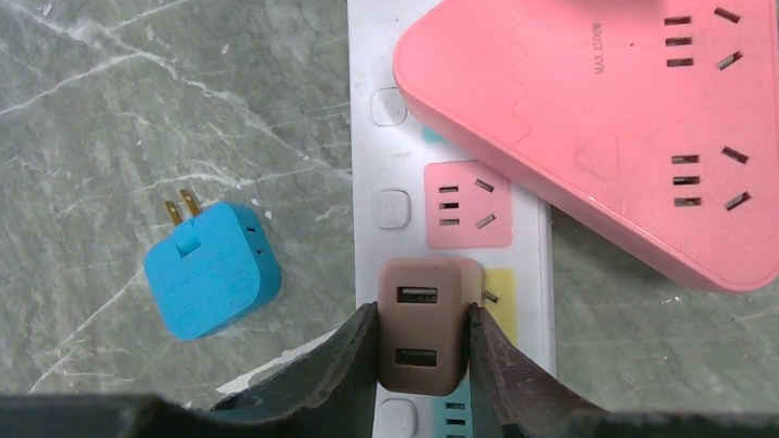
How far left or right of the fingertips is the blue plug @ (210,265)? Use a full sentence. Compared with the fingertips, the blue plug @ (210,265) sits off to the side by 11.3 cm to the left.
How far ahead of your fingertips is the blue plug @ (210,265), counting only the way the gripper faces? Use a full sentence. Depth-wise, along the approach, the blue plug @ (210,265) lies in front of the fingers by 5.6 cm.
